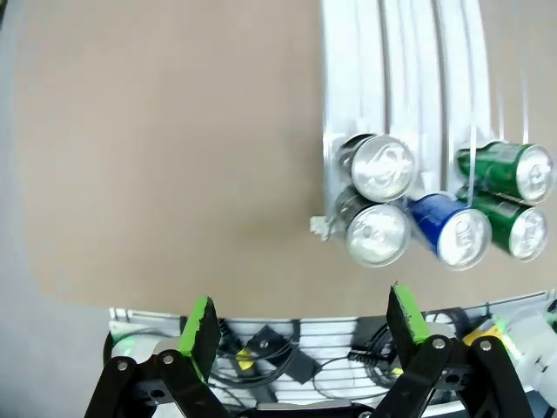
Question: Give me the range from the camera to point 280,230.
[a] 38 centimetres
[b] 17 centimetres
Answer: a

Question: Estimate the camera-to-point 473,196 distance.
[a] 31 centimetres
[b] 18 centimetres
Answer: a

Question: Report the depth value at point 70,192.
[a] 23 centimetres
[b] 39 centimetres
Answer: b

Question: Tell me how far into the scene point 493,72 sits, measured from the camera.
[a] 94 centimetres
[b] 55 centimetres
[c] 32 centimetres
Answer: c

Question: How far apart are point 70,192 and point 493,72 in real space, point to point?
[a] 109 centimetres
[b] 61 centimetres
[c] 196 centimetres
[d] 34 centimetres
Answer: b

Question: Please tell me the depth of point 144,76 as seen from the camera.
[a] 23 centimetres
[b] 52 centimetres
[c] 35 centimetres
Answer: c

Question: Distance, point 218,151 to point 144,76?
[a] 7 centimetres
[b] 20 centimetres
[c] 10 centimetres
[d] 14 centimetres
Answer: d

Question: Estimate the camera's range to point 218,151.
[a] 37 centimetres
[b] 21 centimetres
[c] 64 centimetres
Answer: a

